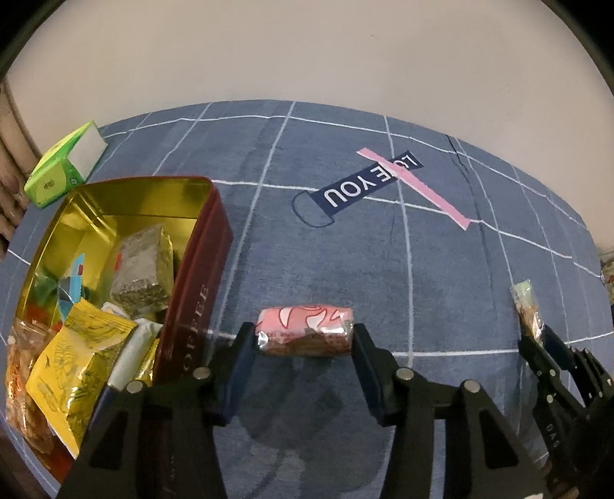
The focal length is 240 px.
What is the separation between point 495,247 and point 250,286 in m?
0.229

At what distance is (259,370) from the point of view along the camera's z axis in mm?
127

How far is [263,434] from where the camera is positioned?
4.29 inches

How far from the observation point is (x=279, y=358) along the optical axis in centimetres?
13.1

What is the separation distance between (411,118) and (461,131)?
0.085m

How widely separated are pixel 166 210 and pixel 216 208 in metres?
0.069

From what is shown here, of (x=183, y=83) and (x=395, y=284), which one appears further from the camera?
(x=183, y=83)

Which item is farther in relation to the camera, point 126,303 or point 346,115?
point 346,115

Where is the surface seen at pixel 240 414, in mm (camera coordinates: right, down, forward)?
(-36, 87, 114)

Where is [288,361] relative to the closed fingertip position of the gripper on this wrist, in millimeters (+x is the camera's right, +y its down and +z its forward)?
(-8, 22, 0)

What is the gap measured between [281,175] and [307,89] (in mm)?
172

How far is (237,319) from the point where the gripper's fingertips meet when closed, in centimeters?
4.2

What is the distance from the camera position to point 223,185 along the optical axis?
192mm

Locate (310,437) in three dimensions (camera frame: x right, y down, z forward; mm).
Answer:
(4, 99, 109)

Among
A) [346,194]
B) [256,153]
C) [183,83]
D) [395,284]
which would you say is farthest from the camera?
[183,83]

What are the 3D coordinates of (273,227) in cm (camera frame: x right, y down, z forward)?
(-2.2, -2.8, 17.3)

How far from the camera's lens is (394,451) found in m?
0.042

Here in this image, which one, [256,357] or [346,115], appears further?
[346,115]

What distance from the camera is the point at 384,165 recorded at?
0.211 meters

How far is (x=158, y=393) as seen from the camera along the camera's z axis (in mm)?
60

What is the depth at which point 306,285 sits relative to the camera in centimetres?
15.3

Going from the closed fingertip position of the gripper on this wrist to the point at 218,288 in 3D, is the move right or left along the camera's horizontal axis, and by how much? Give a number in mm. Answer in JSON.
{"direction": "left", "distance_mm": 56}

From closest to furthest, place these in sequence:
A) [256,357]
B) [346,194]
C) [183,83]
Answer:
[256,357] → [346,194] → [183,83]

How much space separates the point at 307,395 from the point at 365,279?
0.277ft

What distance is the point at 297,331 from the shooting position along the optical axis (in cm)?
10.7

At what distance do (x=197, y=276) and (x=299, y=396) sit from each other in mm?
88

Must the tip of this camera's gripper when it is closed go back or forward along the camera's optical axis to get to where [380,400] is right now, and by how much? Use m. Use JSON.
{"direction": "back", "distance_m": 0.066}
